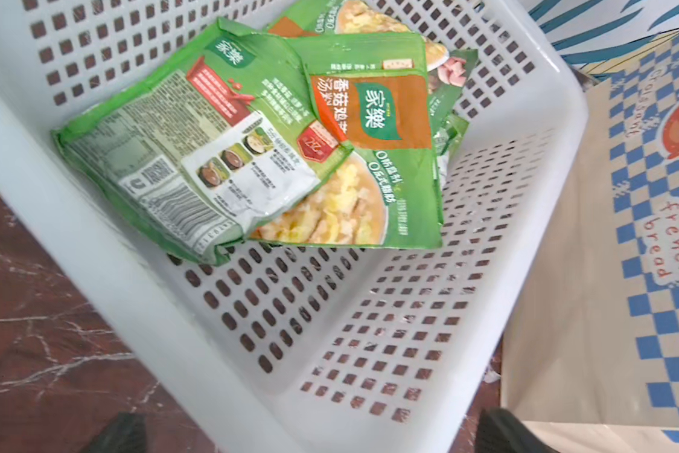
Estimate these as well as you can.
In normalised coordinates running from -1 at the left edge to +1 at the right edge, is the green packet seen at x=209, y=146's horizontal coordinate positive or negative? Format: JSON -> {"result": "negative"}
If arms enter from the left and right edges of the photo and the nearer arm always does the grasp, should the right arm take the green packet seen at x=209, y=146? Format: JSON -> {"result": "no"}
